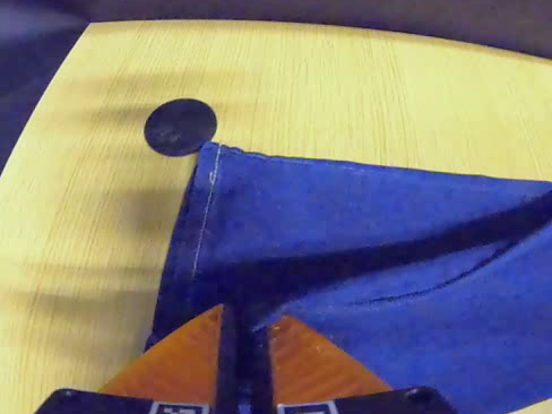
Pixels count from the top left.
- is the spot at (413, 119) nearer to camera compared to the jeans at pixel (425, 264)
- No.
